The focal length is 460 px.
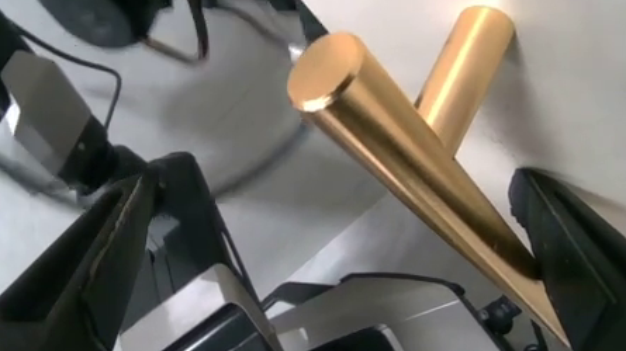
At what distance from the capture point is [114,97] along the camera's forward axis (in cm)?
63.9

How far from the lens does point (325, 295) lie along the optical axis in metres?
0.888

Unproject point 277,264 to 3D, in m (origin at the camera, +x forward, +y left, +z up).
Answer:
(0.972, 0.075, -0.191)

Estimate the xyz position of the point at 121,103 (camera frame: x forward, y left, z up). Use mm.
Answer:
(647, 271, 103)

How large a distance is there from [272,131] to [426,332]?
0.409 m

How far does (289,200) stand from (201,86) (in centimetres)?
29.2

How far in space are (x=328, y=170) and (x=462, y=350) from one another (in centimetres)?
36.5

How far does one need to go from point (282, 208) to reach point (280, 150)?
14.0cm

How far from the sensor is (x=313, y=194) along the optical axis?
85.6 centimetres

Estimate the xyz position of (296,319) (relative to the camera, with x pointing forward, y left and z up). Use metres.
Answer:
(0.892, 0.033, -0.284)

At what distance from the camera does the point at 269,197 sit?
0.835 m

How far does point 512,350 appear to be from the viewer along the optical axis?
0.655m

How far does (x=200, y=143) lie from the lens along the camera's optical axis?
2.344 feet

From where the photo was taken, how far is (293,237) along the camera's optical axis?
92.4 cm

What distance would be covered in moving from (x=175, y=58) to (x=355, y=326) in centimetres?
54.0

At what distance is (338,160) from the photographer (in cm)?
82.1

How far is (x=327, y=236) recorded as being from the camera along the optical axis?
94.6 centimetres

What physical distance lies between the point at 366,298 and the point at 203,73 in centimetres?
48.9
